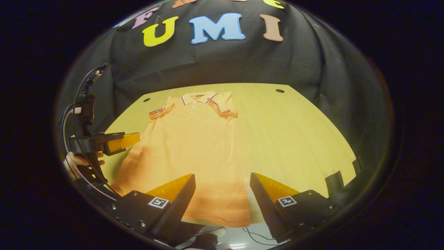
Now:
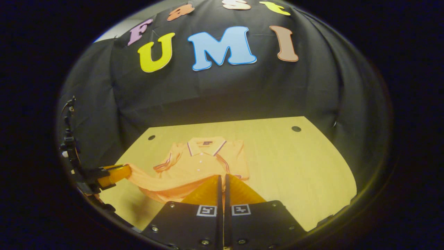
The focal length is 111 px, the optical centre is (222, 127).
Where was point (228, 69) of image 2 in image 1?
[221, 43]
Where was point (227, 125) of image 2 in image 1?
[217, 86]
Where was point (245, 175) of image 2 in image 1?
[233, 112]
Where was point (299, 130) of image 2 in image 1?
[283, 91]
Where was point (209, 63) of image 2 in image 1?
[206, 38]
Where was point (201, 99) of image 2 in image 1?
[196, 66]
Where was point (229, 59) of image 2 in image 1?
[223, 36]
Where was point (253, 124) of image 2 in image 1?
[240, 86]
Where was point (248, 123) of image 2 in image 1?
[236, 85]
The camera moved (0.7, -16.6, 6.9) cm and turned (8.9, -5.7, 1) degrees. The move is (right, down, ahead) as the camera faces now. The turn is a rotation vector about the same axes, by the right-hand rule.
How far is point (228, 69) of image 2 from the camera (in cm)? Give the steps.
In image 1: (221, 43)
Lens distortion: too large to triangulate
Depth by eye ≈ 50.0 cm
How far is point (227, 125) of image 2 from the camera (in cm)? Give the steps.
In image 1: (217, 86)
Lens distortion: too large to triangulate
Depth by eye ≈ 59.5 cm
